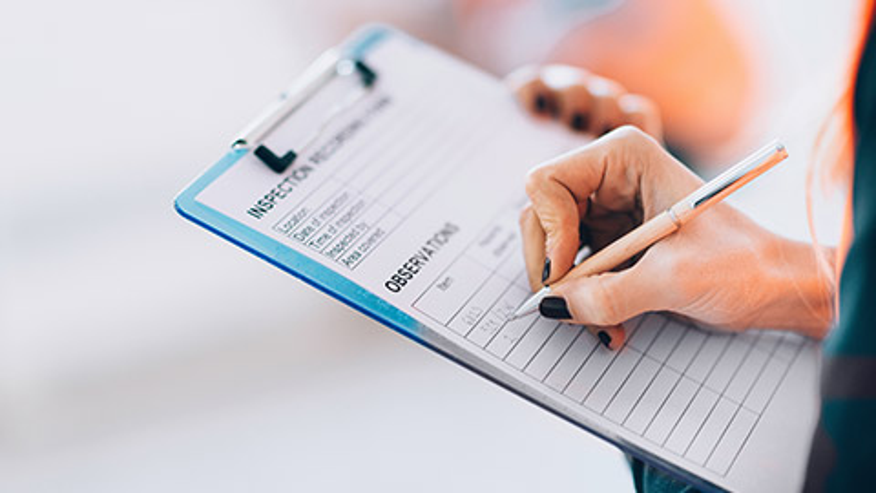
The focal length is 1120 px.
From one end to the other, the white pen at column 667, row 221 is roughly 0.14m.
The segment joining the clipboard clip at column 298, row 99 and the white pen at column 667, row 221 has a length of 0.21m.
